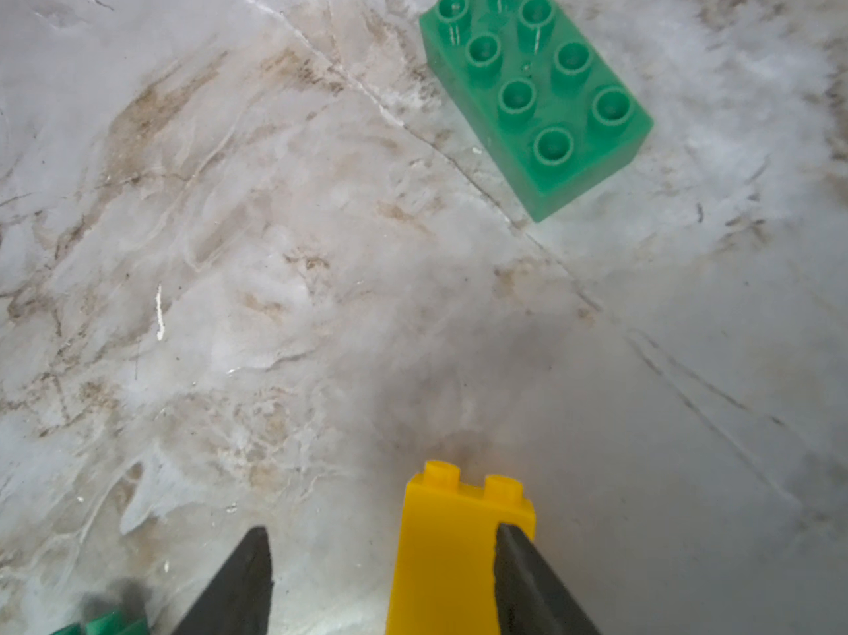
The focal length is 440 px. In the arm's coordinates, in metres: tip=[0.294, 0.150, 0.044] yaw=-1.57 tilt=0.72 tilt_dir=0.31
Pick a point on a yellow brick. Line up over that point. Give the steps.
Yellow brick: pixel (440, 625)
Spot straight below the gripper: (404, 530)
Error right in the picture ≈ 0.009 m
Error up in the picture ≈ -0.020 m
Picture right, in the arm's axes = (cos(yaw), sin(yaw)) = (cos(-1.57), sin(-1.57)) = (0.001, -1.000)
Picture up, in the arm's axes = (-sin(yaw), cos(yaw)) = (1.000, 0.001)
Move = error right * picture right + error up * picture up = 0.009 * (0.001, -1.000) + (-0.020) * (1.000, 0.001) = (-0.020, -0.009) m
Target = tip + move = (0.294, 0.150) + (-0.020, -0.009) = (0.274, 0.141) m
Distance to move = sqrt((-0.020)^2 + (-0.009)^2) = 0.022 m
Lined up to begin with (within 0.02 m)? 0.022 >= 0.02, so no
